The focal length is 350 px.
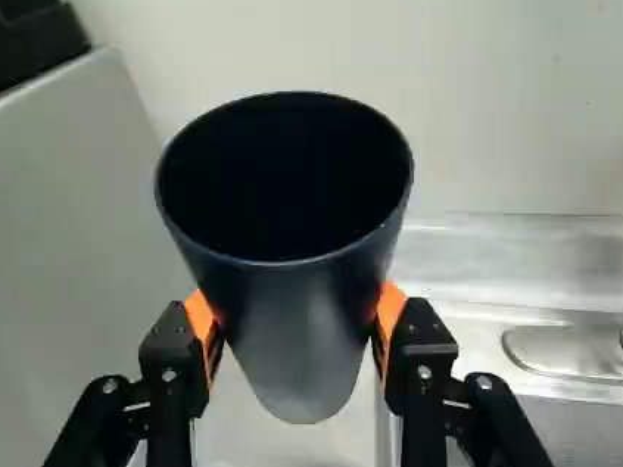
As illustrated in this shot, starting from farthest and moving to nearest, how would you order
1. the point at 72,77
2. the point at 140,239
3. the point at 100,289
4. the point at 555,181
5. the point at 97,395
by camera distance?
1. the point at 555,181
2. the point at 140,239
3. the point at 100,289
4. the point at 72,77
5. the point at 97,395

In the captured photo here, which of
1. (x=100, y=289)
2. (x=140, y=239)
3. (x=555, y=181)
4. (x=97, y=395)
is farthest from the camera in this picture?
(x=555, y=181)

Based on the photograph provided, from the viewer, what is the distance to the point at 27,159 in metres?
0.214

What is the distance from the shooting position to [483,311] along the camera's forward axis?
433mm

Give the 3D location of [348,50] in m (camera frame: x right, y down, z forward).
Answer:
(0.034, -0.170, 0.324)

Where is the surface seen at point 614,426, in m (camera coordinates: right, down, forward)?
(0.303, 0.193, 0.368)

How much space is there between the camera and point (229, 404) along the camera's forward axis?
377mm

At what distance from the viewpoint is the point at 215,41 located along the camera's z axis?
337mm

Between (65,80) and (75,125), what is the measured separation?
0.104 feet

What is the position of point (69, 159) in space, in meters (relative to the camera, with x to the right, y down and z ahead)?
(-0.177, -0.054, 0.247)

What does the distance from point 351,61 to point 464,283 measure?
0.298 meters

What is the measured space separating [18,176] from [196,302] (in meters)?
0.160

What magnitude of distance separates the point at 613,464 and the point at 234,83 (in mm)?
589

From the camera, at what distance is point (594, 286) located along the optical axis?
16.59 inches

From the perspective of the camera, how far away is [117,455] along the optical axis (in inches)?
4.54

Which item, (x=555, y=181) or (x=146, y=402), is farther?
(x=555, y=181)

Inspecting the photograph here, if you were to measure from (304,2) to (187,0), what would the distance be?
0.111 m

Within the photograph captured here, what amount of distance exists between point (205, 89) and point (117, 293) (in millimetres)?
227

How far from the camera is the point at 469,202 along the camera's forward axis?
1.348ft

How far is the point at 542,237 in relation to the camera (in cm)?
39.7

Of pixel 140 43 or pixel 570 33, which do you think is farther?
pixel 140 43

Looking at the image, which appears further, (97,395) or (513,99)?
(513,99)

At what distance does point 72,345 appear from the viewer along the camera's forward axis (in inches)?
10.15
